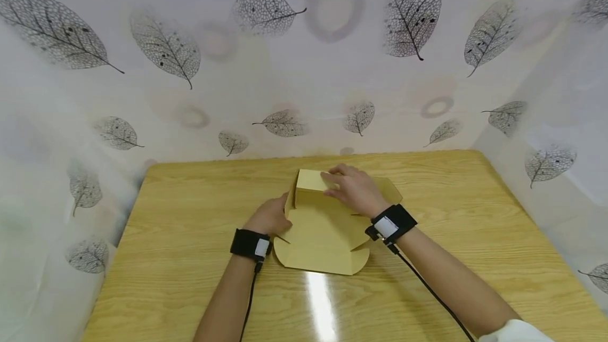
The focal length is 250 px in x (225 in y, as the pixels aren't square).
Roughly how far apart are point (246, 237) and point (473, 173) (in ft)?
2.136

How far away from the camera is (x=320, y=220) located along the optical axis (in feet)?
1.989

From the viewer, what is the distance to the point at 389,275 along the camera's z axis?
1.747ft

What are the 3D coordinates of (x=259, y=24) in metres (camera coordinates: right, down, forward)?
(-0.074, -0.268, 0.420)

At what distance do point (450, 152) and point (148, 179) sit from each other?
0.873 meters

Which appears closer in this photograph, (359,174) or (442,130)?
(359,174)

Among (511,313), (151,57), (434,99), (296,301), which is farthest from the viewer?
(434,99)

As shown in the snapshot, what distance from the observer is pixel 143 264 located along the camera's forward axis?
0.532 meters

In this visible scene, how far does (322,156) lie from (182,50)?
452mm

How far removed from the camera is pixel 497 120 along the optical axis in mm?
680

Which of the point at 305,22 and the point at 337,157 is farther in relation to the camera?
the point at 337,157

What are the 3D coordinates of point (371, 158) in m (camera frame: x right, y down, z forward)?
(0.200, -0.039, 0.753)

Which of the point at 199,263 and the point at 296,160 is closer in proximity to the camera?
the point at 199,263

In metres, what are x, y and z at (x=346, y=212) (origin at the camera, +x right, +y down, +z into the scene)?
(0.105, 0.114, 0.625)

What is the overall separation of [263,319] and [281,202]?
0.249 metres

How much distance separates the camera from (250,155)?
28.97 inches

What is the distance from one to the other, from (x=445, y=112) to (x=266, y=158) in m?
0.489

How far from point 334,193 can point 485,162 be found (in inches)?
19.91

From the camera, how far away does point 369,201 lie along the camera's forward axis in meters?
0.466

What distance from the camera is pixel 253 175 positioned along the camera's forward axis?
70.0 cm

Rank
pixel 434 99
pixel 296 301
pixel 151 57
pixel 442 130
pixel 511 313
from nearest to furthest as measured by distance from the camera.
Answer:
pixel 511 313 → pixel 151 57 → pixel 296 301 → pixel 434 99 → pixel 442 130

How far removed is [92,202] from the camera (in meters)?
0.509

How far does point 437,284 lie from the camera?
40.4 cm
